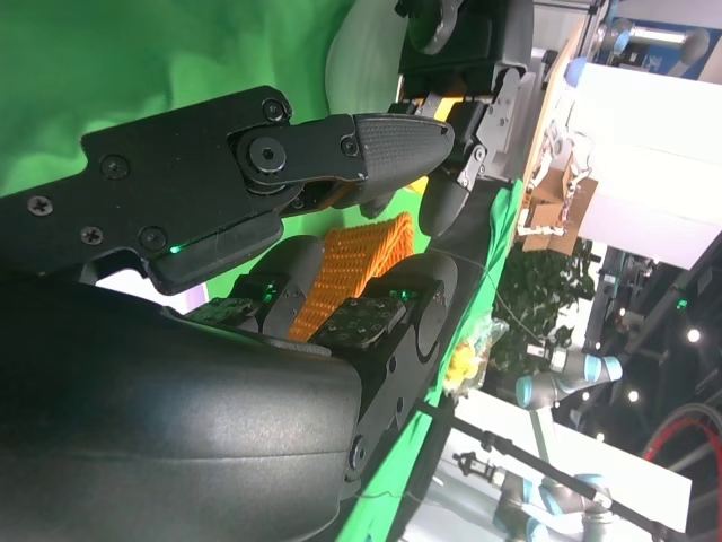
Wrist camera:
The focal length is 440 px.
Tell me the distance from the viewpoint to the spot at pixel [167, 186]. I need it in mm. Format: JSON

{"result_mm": 75}

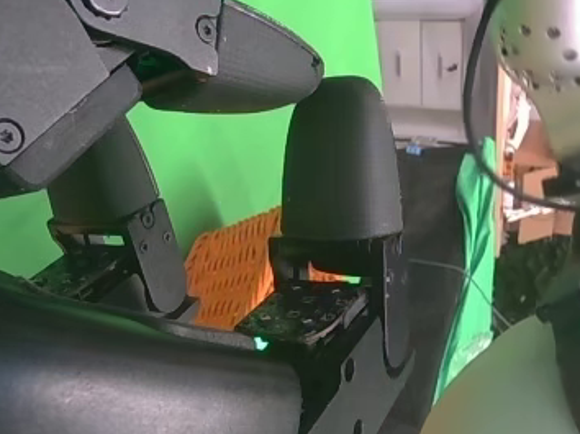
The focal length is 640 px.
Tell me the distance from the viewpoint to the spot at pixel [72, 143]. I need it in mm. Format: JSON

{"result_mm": 90}

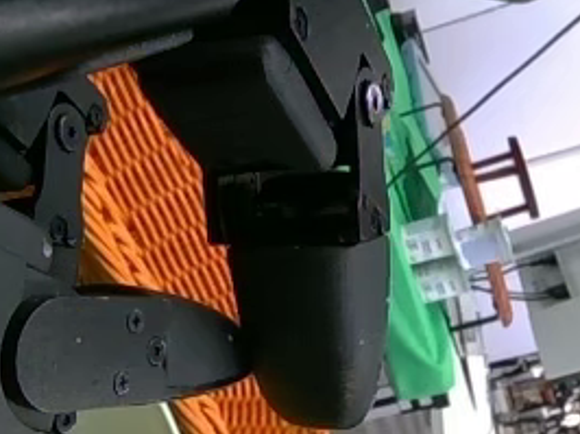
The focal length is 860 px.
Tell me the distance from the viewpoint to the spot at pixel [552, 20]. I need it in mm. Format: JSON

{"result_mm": 2019}

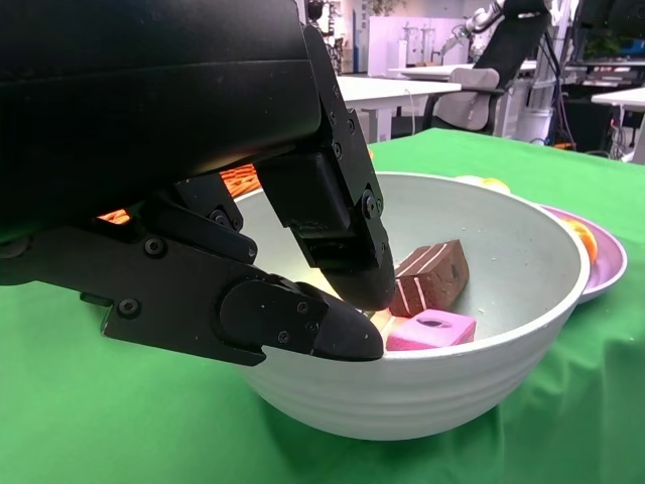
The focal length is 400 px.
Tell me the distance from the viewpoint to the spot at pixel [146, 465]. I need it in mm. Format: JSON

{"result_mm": 194}

